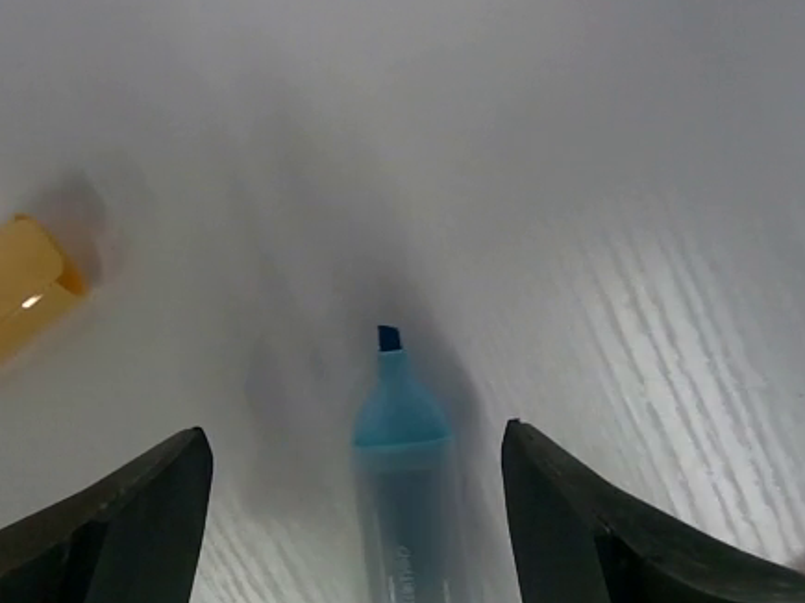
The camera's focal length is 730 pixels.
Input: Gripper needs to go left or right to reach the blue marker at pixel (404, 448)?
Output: Right.
